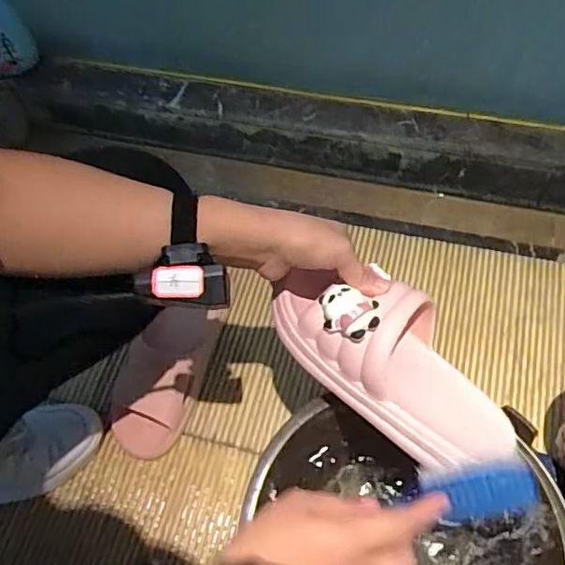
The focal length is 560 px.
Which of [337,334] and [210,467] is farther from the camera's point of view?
[210,467]

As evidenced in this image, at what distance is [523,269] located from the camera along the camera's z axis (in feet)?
2.52

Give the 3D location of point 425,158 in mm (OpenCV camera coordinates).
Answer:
(205, -178, 800)

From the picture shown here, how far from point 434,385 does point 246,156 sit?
1.734 feet

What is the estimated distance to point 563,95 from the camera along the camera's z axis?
76.9 centimetres

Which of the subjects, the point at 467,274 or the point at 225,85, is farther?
the point at 225,85

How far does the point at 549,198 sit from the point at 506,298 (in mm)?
174

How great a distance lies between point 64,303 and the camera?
1.536 feet

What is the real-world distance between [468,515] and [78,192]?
1.196 ft

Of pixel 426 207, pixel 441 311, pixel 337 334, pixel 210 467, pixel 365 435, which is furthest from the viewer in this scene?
pixel 426 207

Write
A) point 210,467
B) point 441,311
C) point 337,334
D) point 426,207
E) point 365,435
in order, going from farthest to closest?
point 426,207 > point 441,311 > point 210,467 > point 365,435 > point 337,334

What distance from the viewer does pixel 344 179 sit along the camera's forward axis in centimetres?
88.6

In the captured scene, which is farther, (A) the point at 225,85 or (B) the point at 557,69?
(A) the point at 225,85

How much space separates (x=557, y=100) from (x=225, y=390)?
610 mm

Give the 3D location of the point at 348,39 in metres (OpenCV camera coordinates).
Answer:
(0.097, -0.354, 0.807)

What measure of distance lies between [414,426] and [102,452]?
1.392 feet

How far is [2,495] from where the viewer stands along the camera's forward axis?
67.5 centimetres

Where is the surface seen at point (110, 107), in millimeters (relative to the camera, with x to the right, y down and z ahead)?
(-272, -277, 894)

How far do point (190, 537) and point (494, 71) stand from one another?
72.6 cm

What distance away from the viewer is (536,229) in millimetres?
808

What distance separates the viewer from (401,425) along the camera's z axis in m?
0.46

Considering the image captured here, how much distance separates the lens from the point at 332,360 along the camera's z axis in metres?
0.48

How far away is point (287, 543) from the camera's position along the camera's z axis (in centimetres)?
35.8
